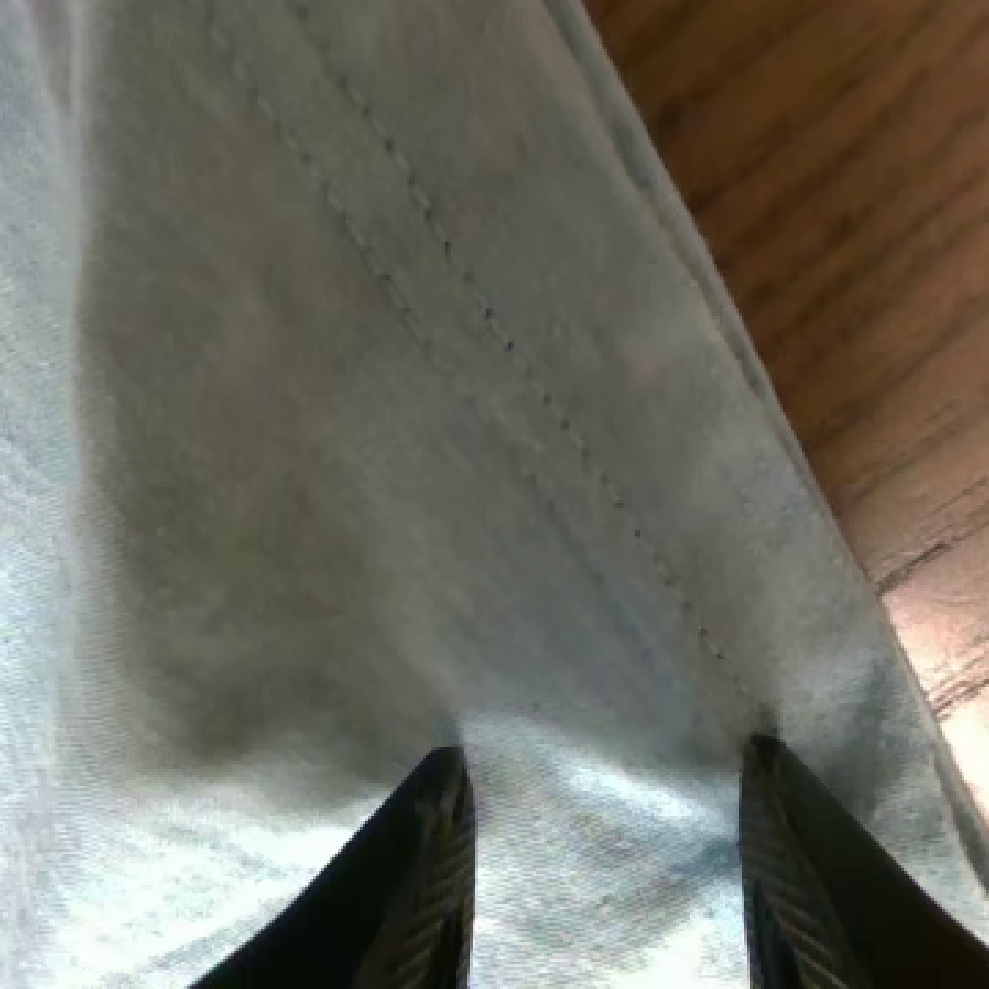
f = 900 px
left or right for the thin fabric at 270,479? Left.
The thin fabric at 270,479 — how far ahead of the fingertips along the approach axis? 1.0 cm.
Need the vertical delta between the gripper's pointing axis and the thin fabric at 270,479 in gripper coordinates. Up by 3.5 cm.
